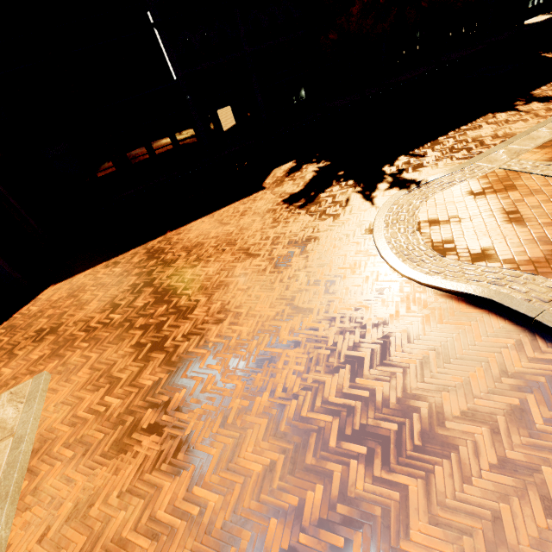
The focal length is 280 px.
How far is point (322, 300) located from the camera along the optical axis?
17.2 feet

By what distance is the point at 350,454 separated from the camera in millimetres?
3234

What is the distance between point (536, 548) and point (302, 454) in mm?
2162

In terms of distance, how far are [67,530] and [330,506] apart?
3.27 meters

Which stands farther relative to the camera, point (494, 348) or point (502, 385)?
point (494, 348)

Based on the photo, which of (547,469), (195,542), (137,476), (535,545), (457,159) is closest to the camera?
(535,545)

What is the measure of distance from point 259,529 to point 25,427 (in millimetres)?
4344

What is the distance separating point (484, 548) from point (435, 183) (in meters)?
7.31

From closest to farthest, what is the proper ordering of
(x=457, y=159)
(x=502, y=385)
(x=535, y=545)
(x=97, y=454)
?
1. (x=535, y=545)
2. (x=502, y=385)
3. (x=97, y=454)
4. (x=457, y=159)

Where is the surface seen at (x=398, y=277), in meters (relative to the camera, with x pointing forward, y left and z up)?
(5.19, -2.29, -0.02)

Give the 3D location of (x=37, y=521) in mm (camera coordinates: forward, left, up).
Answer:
(3584, 3097, -3186)

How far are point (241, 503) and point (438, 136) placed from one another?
11.9 m

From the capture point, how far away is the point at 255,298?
5.79 meters

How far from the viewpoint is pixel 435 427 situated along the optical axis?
3.22 meters

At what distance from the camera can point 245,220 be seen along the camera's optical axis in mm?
8844

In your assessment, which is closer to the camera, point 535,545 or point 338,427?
point 535,545

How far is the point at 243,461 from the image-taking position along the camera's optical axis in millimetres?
3471

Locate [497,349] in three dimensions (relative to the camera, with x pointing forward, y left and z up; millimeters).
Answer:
(3701, -2967, -989)

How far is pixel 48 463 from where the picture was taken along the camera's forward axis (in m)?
4.17

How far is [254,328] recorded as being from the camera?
5164 millimetres

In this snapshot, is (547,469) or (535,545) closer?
(535,545)

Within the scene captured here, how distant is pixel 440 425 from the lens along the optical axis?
3217 millimetres

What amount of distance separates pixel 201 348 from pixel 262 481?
248cm
